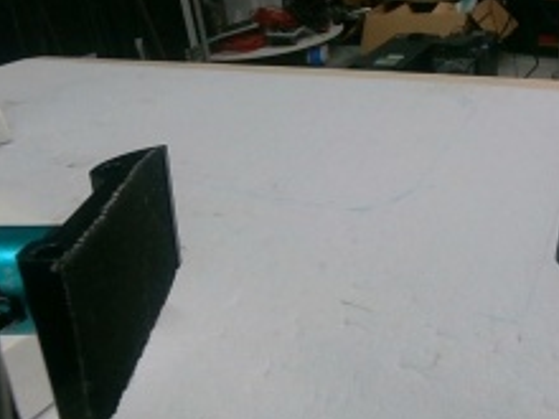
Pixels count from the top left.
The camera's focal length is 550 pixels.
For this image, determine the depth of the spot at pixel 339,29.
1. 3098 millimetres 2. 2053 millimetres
1
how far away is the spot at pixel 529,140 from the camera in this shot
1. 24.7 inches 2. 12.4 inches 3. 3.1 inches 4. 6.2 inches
2
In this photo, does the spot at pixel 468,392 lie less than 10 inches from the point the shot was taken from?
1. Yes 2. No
1
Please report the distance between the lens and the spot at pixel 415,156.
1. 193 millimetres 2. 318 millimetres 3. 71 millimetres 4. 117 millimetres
2
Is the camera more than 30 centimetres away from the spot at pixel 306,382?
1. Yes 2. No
2
